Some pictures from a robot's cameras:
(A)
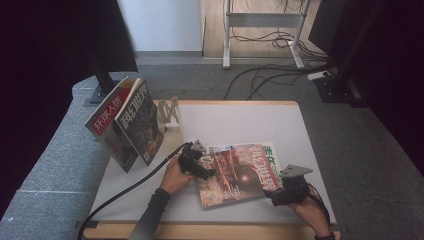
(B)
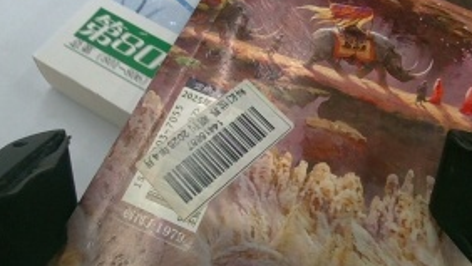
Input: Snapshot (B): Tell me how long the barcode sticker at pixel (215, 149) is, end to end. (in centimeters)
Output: 3.7
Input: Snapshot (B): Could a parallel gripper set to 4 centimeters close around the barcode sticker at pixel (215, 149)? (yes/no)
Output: yes
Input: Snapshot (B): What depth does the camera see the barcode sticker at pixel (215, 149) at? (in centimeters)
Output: 8.9
